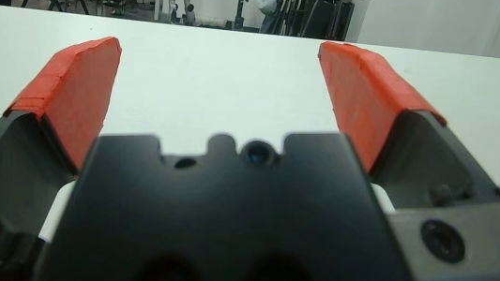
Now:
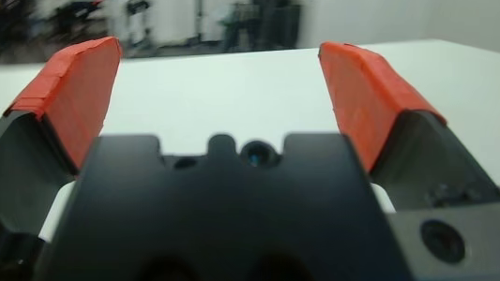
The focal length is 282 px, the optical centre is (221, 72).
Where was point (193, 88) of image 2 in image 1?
[221, 60]
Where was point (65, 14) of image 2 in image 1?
out of view
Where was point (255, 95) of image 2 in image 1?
[282, 76]
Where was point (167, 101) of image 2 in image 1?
[193, 67]
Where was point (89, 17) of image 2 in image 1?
out of view
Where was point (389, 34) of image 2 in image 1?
[443, 47]
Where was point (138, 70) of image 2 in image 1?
[171, 36]
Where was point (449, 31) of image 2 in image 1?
out of view
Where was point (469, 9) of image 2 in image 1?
out of view
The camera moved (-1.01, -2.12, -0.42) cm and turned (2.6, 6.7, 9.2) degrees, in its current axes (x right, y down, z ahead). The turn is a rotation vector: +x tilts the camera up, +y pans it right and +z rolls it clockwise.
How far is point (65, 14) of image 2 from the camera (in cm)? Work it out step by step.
In image 1: out of view, so can't triangulate
Depth by eye ≈ 300.8 cm
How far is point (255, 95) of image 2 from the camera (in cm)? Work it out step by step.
In image 1: (282, 76)
Lens distortion: small
With the camera's turn undone = (282, 76) rotated by (-2.6, -6.7, -9.2) degrees = (249, 82)
Parallax in y = 82 - 95 = -13 px
Pixels from centre = 82 - 72 = 10 px
Depth = (focal length * move down - pixels from centre * move ahead) / parallax = (282 * (-2.12) - 10 * (-0.42)) / (-13) = (-597.84 - (-4.2)) / (-13) = -593.64 / (-13) = 45.7 cm
